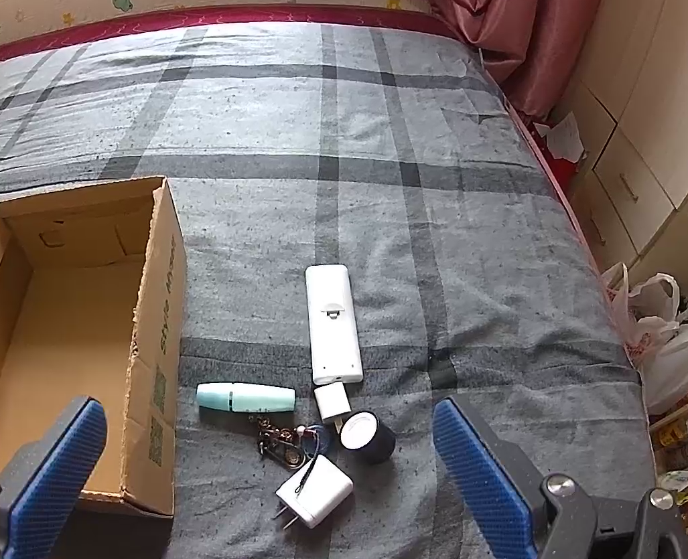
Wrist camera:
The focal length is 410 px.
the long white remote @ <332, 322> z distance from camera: 40.4 cm
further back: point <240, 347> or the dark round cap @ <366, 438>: point <240, 347>
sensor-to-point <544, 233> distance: 51.8 cm
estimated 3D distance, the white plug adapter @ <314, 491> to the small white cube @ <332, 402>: 8.1 cm
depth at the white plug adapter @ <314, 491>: 29.6 cm
